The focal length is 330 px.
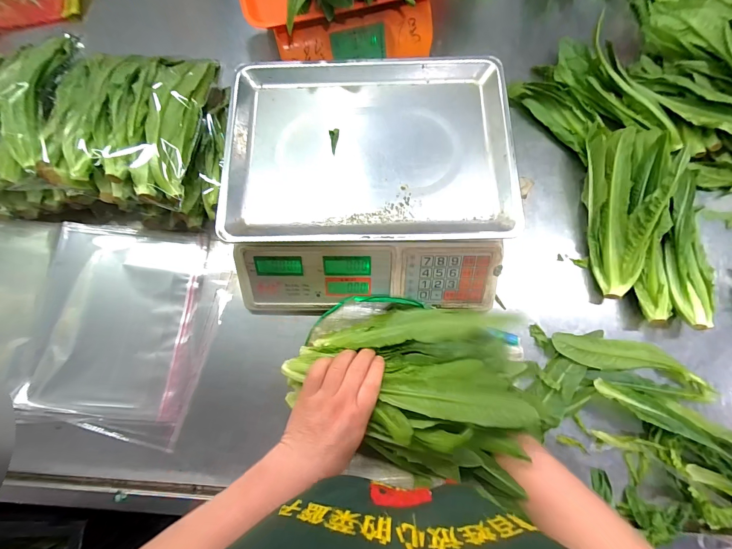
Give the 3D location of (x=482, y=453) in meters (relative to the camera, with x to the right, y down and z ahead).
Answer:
(0.120, 0.185, 0.341)

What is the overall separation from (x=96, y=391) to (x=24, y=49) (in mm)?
469

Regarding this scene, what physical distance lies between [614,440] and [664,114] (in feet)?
1.54

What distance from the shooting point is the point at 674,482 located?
409 millimetres

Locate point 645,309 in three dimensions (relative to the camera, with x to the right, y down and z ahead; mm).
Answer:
(370, 47, 438)

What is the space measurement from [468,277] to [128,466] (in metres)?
0.48

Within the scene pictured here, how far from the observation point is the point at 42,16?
0.57 m

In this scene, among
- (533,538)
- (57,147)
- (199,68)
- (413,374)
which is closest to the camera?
(533,538)

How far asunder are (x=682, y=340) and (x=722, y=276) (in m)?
0.12

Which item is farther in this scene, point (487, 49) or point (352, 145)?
point (487, 49)

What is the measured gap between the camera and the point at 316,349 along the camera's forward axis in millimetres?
405

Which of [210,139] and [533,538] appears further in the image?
[210,139]

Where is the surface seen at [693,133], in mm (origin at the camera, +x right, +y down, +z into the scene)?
(491, -212, 496)

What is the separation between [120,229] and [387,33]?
0.50 meters

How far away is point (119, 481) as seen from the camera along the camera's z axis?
400mm

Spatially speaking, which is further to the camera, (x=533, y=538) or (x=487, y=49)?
(x=487, y=49)

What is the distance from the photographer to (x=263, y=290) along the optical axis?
0.43 m

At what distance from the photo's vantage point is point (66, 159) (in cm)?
39.4

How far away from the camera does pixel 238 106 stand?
0.41m

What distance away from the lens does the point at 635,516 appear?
385mm

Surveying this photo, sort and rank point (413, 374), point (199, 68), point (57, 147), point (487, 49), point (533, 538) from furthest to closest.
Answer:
point (487, 49), point (199, 68), point (57, 147), point (413, 374), point (533, 538)

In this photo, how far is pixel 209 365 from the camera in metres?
0.44

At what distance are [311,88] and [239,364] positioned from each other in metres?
0.37
